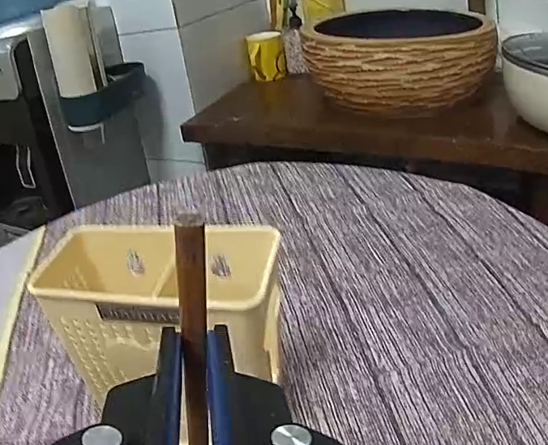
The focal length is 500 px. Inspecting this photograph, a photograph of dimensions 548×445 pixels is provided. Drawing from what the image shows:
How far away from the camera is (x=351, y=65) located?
79.1cm

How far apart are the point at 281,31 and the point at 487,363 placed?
95.1cm

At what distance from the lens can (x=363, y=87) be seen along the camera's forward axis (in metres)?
0.809

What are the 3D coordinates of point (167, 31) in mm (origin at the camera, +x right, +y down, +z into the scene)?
(-203, -382, 924)

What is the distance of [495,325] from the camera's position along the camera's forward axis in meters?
0.409

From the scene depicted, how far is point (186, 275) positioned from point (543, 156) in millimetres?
727

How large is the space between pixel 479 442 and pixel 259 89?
0.912 m

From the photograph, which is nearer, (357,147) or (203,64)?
(357,147)

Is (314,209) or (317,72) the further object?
(317,72)

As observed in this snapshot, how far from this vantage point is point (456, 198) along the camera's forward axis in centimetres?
59.3

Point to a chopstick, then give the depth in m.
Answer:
[192,306], 0.119 m

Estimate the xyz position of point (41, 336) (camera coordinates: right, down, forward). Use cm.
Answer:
(-22.9, 11.7, 45.0)

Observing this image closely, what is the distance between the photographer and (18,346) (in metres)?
0.438

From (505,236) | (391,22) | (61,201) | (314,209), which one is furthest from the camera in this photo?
(391,22)

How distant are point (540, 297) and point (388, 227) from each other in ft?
0.638

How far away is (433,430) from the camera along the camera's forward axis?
32.9 cm

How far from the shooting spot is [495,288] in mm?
450

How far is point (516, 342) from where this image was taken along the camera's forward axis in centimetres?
38.6
